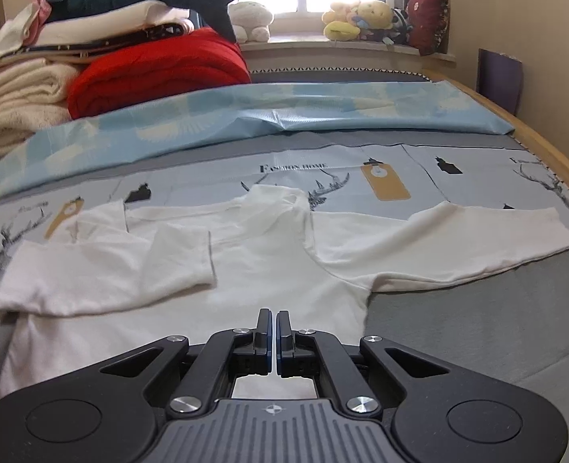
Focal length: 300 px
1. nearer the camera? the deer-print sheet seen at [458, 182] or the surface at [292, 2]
deer-print sheet seen at [458, 182]
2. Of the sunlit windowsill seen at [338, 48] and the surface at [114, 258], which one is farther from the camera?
sunlit windowsill seen at [338, 48]
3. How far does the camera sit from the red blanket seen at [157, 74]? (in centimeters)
71.6
